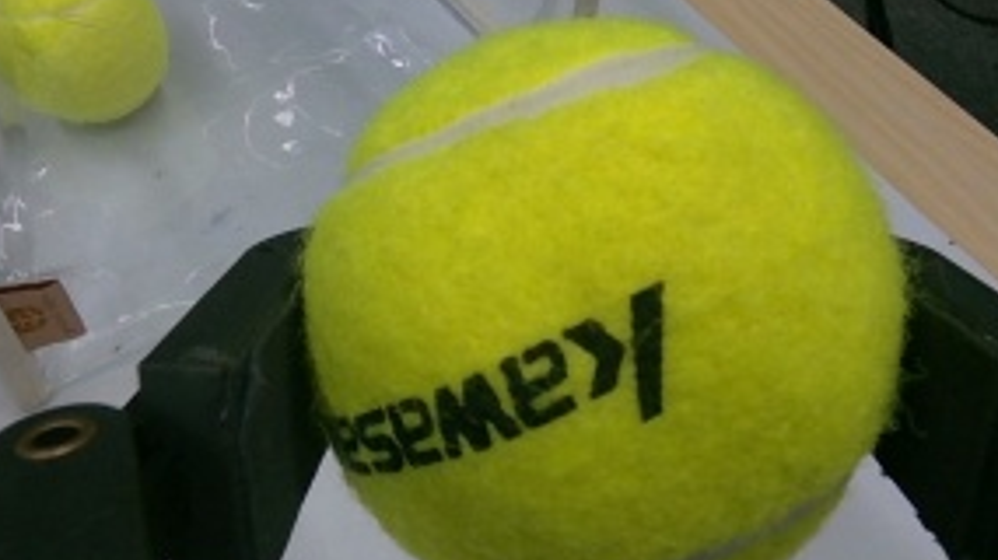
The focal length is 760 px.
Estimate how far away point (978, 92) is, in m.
1.30
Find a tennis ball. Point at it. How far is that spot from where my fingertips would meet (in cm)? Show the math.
Where the fingertips would meet: pixel (580, 274), depth ~ 11.2 cm
Tennis ball: pixel (607, 264), depth ~ 6.4 cm
Ahead = object depth - fingertip depth = 6.4 - 11.2 = -4.8 cm
Right of the fingertips ~ -0.2 cm
Down from the fingertips ~ -0.4 cm
Distance = sqrt(ahead**2 + right**2 + down**2) = sqrt((-4.8)**2 + (-0.2)**2 + (-0.4)**2) = 4.8 cm
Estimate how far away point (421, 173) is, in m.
0.07
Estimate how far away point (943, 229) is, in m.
0.36
